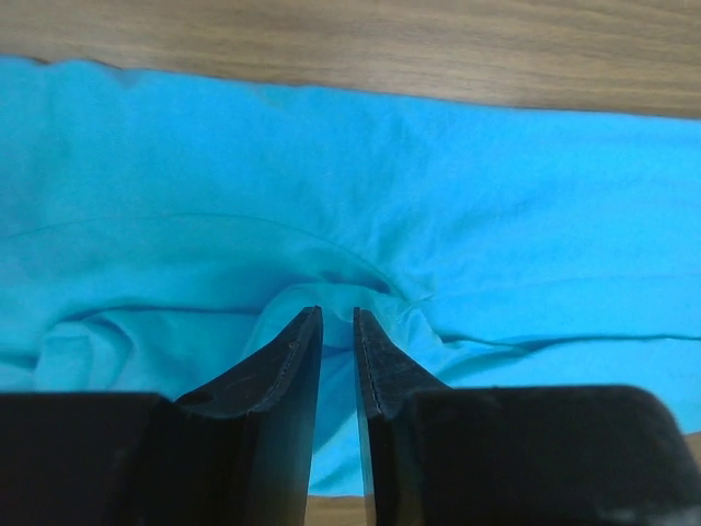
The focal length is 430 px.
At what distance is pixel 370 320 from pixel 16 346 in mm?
147

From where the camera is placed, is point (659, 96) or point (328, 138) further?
point (659, 96)

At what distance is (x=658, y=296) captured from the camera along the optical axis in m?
0.273

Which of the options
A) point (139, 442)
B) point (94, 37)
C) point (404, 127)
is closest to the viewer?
point (139, 442)

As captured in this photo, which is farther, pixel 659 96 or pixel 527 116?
pixel 659 96

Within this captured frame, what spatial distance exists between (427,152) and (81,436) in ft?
0.582

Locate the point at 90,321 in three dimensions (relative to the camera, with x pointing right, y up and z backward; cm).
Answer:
(-10.5, -2.1, -16.9)

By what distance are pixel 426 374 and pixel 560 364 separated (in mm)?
212

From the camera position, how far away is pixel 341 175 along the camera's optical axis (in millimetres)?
181

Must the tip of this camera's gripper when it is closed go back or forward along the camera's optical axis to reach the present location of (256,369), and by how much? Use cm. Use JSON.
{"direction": "back", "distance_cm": 5.8}

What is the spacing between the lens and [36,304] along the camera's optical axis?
6.47 inches

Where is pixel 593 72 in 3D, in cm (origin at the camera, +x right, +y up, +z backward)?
(11.5, 9.4, -20.4)

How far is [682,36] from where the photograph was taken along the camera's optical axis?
0.210m

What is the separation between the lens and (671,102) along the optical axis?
0.223m

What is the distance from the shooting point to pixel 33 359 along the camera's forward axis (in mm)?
173

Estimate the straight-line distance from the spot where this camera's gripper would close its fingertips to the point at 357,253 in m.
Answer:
0.052

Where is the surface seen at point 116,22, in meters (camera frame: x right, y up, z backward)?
(-0.080, 0.084, -0.144)

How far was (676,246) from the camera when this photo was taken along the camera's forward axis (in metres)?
0.256

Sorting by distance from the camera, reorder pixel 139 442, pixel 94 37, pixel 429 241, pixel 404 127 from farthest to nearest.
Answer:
pixel 429 241
pixel 404 127
pixel 94 37
pixel 139 442

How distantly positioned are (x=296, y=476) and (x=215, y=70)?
14.1cm

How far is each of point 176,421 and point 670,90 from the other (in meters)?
0.278

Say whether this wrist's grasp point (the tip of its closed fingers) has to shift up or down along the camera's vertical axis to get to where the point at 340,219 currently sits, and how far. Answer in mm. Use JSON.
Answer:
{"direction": "up", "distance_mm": 38}

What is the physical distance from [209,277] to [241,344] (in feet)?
0.102

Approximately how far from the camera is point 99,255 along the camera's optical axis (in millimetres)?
164

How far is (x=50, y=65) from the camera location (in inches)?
5.53

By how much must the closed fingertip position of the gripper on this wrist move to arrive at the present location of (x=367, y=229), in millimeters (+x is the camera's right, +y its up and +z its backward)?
(12, 34, -43)

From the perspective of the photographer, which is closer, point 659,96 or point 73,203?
point 73,203
